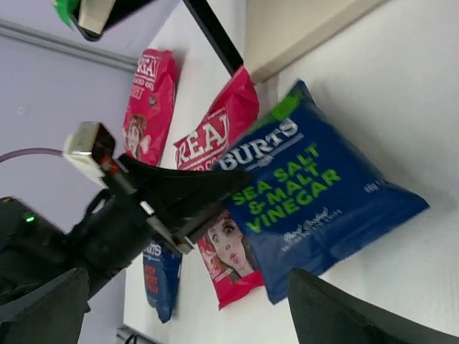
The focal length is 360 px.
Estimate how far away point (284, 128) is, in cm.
32.1
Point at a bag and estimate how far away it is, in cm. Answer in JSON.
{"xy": [317, 202], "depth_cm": 28.4}
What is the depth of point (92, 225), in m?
0.32
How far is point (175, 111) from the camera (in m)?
0.72
